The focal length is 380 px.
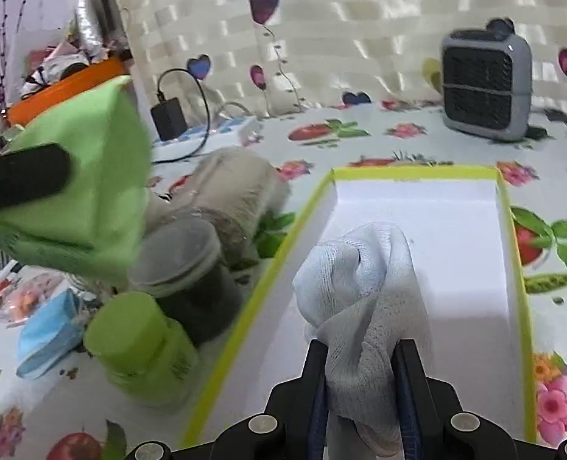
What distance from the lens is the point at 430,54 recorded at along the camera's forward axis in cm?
49.4

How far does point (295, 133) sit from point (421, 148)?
0.207 meters

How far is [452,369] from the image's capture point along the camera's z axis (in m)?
0.176

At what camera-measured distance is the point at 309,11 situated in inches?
19.91

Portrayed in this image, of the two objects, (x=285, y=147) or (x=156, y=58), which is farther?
(x=156, y=58)

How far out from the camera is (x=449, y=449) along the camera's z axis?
6.2cm

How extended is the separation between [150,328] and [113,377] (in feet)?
0.142

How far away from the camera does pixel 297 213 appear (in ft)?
1.157

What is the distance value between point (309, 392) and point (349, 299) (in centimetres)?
4.2

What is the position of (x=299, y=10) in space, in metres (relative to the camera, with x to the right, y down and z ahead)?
(0.009, -0.339, 0.507)

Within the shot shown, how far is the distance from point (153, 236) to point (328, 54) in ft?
1.415

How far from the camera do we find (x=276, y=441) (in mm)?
70

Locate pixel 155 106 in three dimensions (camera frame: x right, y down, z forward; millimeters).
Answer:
(-225, -209, 593)

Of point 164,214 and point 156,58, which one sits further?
point 156,58

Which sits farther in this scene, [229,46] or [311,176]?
[229,46]

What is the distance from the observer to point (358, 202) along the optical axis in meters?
0.331

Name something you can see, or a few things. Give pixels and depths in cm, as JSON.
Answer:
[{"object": "dark jar", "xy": [184, 269], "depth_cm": 22.4}, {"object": "small grey heater", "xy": [486, 87], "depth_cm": 36.1}, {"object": "green-lidded jar", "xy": [142, 336], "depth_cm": 18.5}, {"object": "power strip", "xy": [215, 135], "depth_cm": 56.7}, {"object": "grey-white knitted glove", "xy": [367, 294], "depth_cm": 11.8}, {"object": "blue face mask", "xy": [50, 336], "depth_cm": 26.6}]

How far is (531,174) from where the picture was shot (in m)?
0.313
